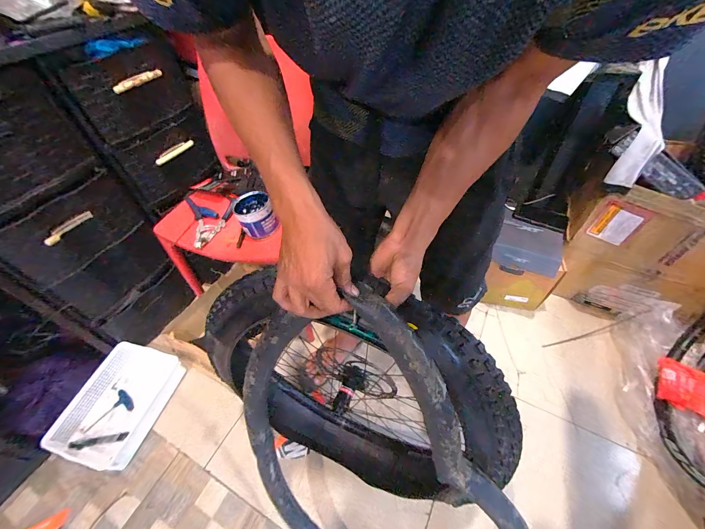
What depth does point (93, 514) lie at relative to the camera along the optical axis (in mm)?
804

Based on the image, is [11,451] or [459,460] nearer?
[459,460]

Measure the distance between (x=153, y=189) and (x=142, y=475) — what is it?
0.85 m

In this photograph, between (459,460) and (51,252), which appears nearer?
(459,460)

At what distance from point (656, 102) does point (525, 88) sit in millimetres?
712

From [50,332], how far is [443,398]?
3.867 ft

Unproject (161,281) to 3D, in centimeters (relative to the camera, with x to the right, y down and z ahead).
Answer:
(-68.7, 6.0, 108.4)

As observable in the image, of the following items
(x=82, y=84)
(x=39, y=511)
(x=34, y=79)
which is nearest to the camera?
(x=34, y=79)

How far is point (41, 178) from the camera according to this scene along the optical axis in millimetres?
711

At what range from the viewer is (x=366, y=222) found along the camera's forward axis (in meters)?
0.57

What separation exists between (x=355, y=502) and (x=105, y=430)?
0.79m

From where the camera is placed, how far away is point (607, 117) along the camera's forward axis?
33.82 inches

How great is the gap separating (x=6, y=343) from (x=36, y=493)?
1.386 feet

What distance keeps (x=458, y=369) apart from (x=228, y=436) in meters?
0.81

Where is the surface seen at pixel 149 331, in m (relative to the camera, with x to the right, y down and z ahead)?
(-0.751, 0.248, 1.120)

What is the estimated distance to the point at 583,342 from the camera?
1041 mm

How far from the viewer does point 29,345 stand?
34.94 inches

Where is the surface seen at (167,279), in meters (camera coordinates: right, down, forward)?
(-0.679, 0.056, 1.107)

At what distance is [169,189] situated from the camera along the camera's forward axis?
1021 millimetres

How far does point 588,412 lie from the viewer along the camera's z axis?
904mm

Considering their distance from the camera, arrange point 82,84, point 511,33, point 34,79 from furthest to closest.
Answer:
point 82,84, point 34,79, point 511,33

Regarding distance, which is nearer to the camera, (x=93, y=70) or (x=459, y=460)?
(x=459, y=460)

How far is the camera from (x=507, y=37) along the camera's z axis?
212mm
